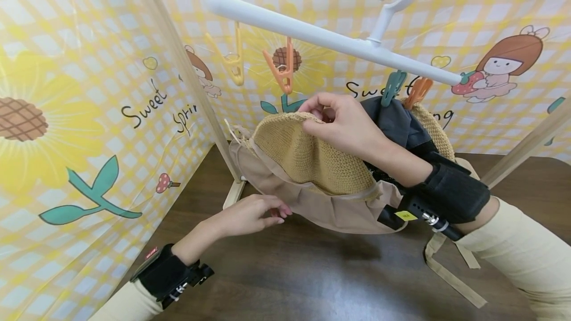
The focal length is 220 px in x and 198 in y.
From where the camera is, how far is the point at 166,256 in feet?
0.949

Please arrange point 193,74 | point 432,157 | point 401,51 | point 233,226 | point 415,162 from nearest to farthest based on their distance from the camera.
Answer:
1. point 415,162
2. point 432,157
3. point 233,226
4. point 193,74
5. point 401,51

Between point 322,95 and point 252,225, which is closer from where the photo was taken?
point 322,95

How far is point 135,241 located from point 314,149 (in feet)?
1.492

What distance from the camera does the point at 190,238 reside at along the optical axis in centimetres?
30.4

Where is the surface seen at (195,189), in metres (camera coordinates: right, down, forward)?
(-0.274, 0.089, 0.603)

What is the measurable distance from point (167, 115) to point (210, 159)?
21.3 cm

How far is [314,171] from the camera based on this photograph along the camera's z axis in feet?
1.172

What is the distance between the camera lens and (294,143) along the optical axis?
0.309 meters

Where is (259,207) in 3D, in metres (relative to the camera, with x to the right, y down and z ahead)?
(-0.055, 0.082, 0.342)

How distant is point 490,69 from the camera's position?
421mm

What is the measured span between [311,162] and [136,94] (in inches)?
15.05

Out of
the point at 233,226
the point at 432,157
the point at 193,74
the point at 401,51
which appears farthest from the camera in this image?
the point at 401,51

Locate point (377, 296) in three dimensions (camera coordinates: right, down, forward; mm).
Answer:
(148, 268, 386)

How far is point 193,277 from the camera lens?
0.312 metres

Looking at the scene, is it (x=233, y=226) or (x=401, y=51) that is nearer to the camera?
(x=233, y=226)

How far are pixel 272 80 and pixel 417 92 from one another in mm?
284

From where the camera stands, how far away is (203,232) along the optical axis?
309 millimetres

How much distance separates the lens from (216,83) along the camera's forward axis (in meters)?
0.504

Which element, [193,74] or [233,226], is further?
[193,74]

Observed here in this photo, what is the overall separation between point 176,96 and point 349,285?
624 millimetres

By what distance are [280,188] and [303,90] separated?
0.252m

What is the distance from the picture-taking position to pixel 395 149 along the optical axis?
225 mm
